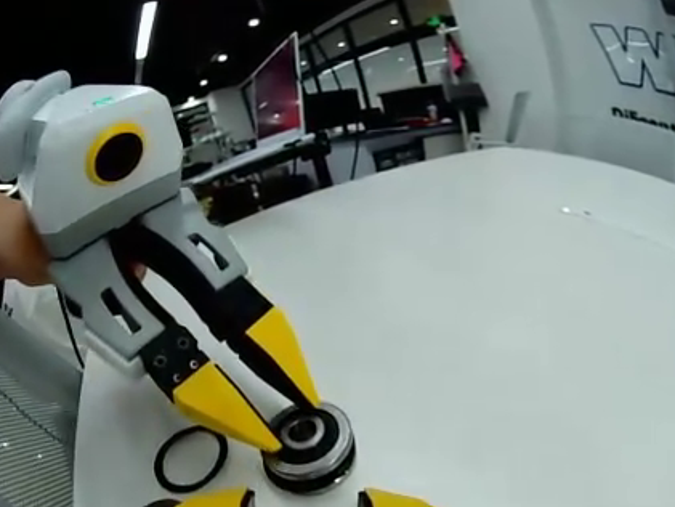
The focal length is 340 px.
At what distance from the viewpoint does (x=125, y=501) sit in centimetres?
11.4

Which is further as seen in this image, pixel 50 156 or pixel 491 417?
pixel 491 417

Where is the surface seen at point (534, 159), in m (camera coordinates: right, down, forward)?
(0.476, -0.249, 0.705)

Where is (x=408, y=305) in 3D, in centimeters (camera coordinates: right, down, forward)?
(5.1, 3.6, 23.8)

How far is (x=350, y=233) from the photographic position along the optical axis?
0.397 metres

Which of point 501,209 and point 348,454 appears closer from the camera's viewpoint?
point 348,454

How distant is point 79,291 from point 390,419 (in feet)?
0.509

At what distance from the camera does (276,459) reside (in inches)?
4.65

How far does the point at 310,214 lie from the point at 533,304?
0.359m

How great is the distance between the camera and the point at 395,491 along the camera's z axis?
11.1 cm

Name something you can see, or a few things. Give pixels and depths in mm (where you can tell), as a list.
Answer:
- small metal wheel (313, 450): 118 mm
- loose black rubber ring (191, 462)

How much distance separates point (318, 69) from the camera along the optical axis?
3.670 meters

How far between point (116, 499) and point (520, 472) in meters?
0.201

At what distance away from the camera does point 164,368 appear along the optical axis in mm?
112

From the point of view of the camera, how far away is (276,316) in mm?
146

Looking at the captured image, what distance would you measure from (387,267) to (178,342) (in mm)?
210

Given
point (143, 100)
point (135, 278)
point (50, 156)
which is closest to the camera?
point (50, 156)

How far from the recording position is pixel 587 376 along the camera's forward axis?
5.58 inches
